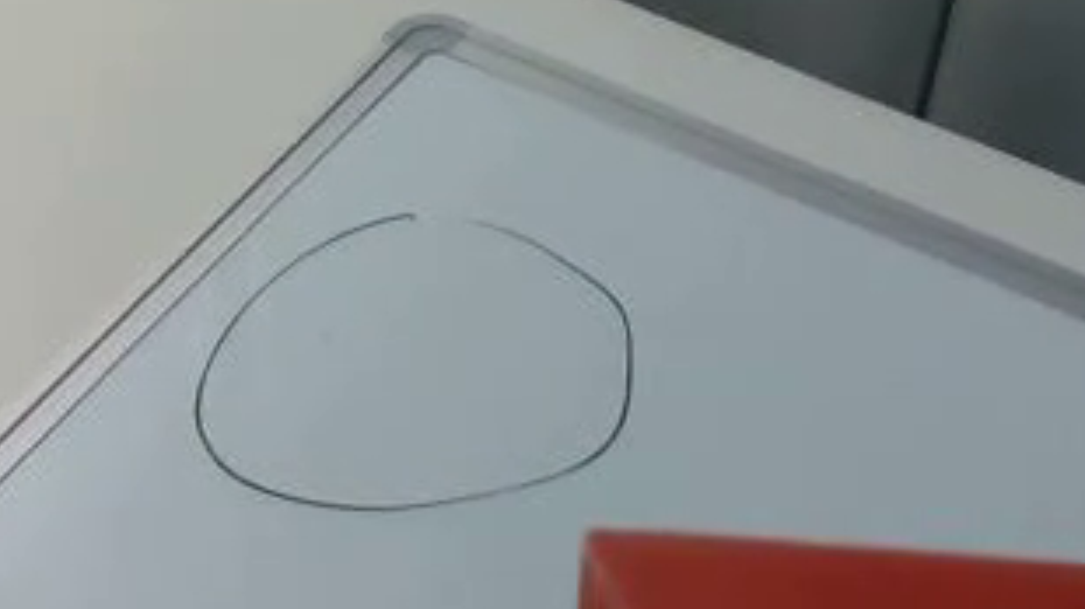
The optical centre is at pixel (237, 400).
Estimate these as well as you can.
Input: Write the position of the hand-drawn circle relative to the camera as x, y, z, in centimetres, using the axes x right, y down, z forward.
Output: (5.8, -1.3, 66.1)
